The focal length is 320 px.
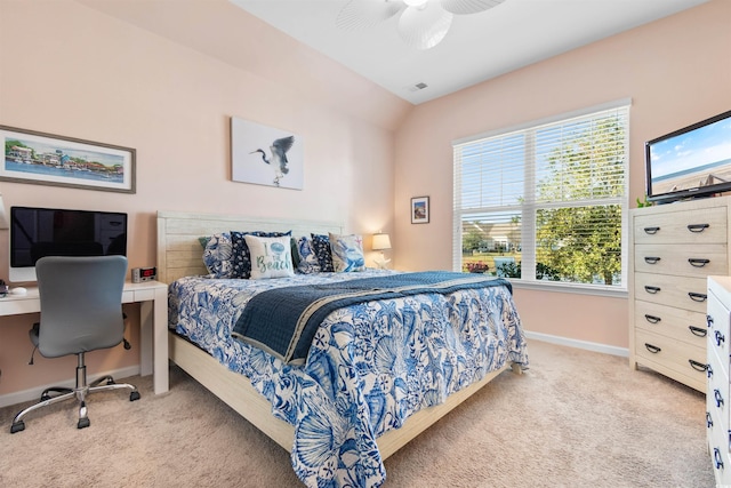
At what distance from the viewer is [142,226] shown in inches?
102

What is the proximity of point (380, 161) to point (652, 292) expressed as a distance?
330 centimetres

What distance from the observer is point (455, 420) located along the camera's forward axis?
1887 millimetres

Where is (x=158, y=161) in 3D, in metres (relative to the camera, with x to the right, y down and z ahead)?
(-1.71, -0.68, 2.66)

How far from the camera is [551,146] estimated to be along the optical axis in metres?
3.38

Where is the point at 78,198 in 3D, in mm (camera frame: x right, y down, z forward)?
(-2059, -327, 2311)

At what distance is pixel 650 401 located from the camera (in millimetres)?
2078

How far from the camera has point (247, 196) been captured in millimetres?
3232

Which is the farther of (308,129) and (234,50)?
(308,129)

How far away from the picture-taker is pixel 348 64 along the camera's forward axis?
11.4ft

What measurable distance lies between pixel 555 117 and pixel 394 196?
7.23ft

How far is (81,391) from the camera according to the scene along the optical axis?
1.97 m

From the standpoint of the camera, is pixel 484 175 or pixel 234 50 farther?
pixel 484 175

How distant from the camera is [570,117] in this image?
3.21m

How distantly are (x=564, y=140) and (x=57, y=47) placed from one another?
169 inches

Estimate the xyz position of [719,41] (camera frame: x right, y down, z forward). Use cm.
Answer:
(272, -156, 248)

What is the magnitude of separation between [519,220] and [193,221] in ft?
11.0

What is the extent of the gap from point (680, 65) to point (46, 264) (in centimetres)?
466

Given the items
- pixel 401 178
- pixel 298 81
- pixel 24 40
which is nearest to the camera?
pixel 24 40

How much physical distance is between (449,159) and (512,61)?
1226 millimetres

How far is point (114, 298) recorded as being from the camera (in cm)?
197

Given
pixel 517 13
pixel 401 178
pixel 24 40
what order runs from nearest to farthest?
pixel 24 40, pixel 517 13, pixel 401 178

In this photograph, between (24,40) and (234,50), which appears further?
(234,50)
